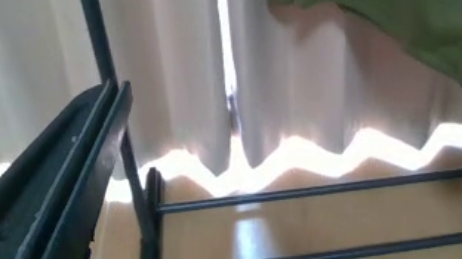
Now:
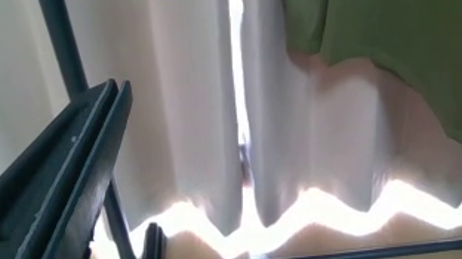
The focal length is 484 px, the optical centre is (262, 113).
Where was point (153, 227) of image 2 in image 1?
[153, 171]
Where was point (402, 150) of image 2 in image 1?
[371, 97]
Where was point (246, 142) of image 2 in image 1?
[233, 91]
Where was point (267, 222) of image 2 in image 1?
[253, 164]
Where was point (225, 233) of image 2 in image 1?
[217, 173]
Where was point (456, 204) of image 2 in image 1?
[420, 147]
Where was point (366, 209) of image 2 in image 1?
[340, 152]
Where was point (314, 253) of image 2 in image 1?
[295, 187]
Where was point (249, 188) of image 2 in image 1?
[237, 136]
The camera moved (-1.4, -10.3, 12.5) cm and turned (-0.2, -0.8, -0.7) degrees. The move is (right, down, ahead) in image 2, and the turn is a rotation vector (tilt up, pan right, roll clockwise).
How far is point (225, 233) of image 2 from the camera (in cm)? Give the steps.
Same point in image 1: (217, 173)
Lens distortion: small
With the camera's turn undone = (217, 173) rotated by (0.2, 0.8, 0.7) degrees = (223, 171)
Disparity in y = 171 - 233 = -62 px
Pixels from centre = 171 - 113 = 58 px
Depth = (focal length · move down - pixels from centre · move ahead) / disparity = (484 · (-10.3) - 58 · 12.5) / (-62) = (-4985.2 - 725) / (-62) = -5710.2 / (-62) = 92.1 cm
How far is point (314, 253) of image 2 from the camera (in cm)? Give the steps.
Same point in image 1: (295, 187)
Lens distortion: small
With the camera's turn undone = (295, 187) rotated by (0.2, 0.8, 0.7) degrees = (301, 186)
Disparity in y = 186 - 253 = -67 px
Pixels from centre = 186 - 113 = 73 px
Depth = (focal length · move down - pixels from centre · move ahead) / disparity = (484 · (-10.3) - 73 · 12.5) / (-67) = (-4985.2 - 912.5) / (-67) = -5897.7 / (-67) = 88.0 cm
